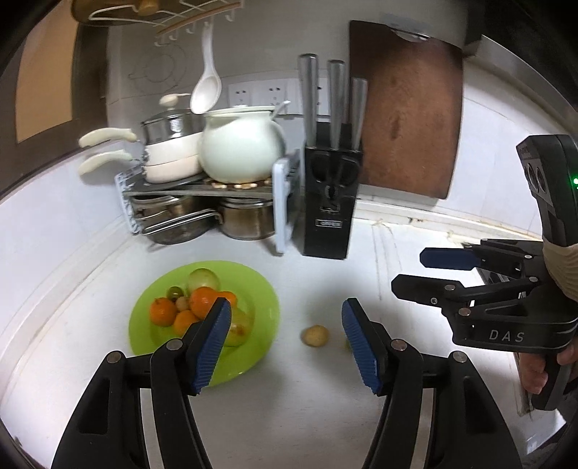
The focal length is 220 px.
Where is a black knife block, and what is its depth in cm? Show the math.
Location: (328, 225)
Edges: (305, 189), (357, 192)
Apparent size = √((357 - 305)² + (192 - 189)²) = 52 px
Actual size ≈ 8.3 cm
Distance from the camera = focal length · actual size / apparent size = 220 · 8.3 / 52 = 35.1 cm
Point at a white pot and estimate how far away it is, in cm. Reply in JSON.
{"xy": [241, 140], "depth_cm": 30.5}
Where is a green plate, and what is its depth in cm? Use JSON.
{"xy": [257, 298], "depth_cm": 30.6}
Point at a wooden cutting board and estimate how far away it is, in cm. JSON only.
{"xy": [410, 137], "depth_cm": 38.0}
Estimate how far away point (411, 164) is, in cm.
41.1
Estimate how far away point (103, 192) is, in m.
0.376
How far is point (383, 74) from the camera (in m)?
0.322
